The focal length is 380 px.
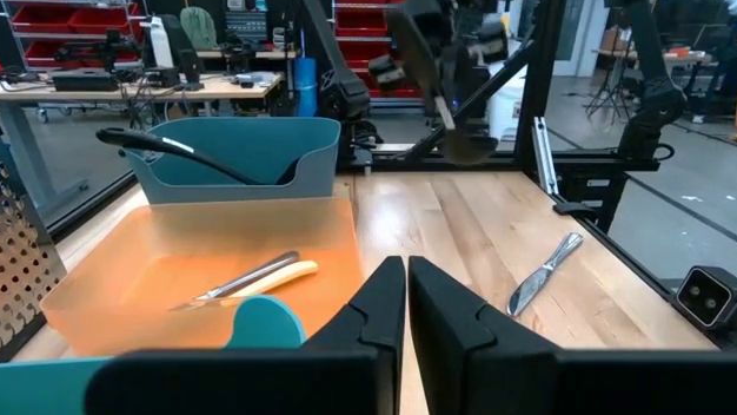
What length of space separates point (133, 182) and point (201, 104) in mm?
1754

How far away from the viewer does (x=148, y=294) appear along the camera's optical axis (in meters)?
0.405

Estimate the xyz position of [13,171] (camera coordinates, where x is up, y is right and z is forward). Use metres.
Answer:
(0.033, -0.327, 0.350)

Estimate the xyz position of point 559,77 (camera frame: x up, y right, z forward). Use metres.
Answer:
(1.747, 2.571, 5.073)

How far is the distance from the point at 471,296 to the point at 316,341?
0.110ft

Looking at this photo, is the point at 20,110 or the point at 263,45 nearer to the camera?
the point at 20,110

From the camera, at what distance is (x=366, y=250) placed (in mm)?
492

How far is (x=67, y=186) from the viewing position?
265.4cm

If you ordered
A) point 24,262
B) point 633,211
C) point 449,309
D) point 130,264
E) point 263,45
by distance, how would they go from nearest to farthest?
point 449,309
point 24,262
point 130,264
point 633,211
point 263,45

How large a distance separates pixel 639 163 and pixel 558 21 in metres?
0.345

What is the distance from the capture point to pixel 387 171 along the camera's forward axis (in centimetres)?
74.8

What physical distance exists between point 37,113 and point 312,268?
16.759 feet

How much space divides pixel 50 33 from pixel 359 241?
4.456 m

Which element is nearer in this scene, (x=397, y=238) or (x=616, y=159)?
(x=397, y=238)

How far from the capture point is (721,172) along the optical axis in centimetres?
322.0

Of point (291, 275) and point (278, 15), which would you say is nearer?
point (291, 275)

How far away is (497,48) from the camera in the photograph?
47.8 cm

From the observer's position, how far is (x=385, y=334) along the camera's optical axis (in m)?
0.064

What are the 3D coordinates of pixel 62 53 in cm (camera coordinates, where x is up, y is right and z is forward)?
(100.6, -200.1, 249.2)

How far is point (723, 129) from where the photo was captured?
4.144m

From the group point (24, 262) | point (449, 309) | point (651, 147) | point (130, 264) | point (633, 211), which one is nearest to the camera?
point (449, 309)

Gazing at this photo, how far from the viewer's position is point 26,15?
11.567 ft

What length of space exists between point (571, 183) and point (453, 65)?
445 mm
